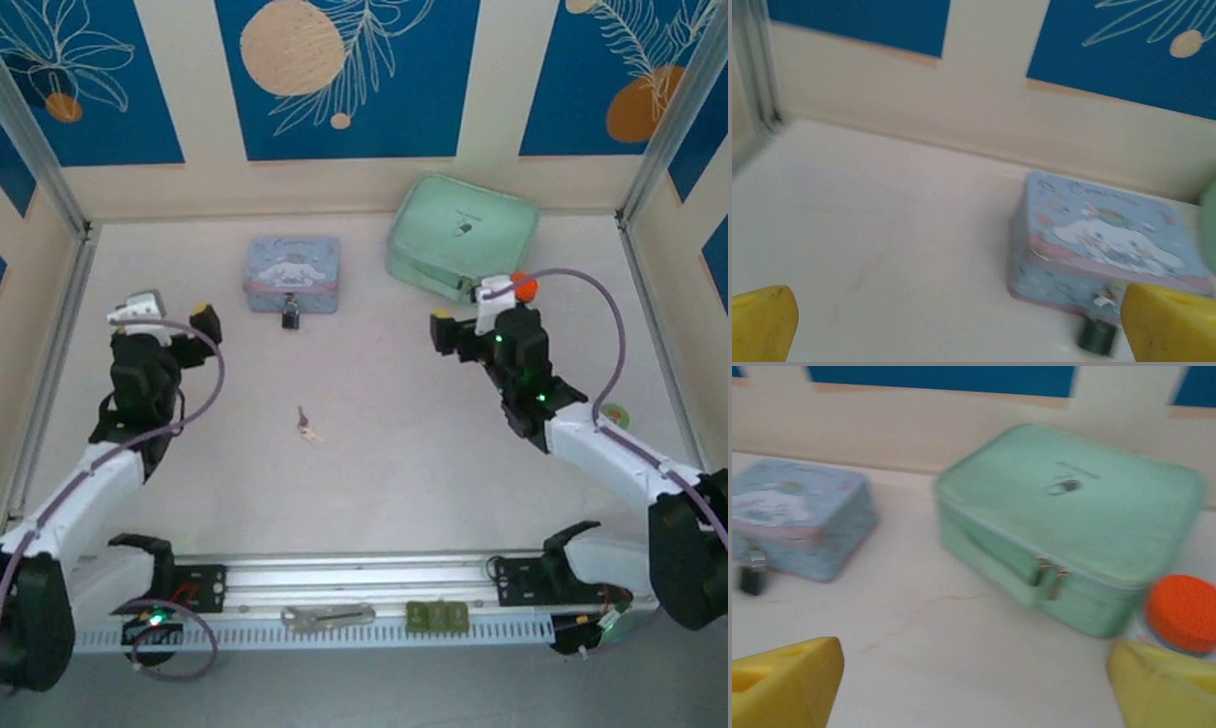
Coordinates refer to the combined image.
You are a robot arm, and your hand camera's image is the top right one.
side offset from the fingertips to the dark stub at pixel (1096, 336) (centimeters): 12.8 right
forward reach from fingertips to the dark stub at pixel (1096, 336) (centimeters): 13.3
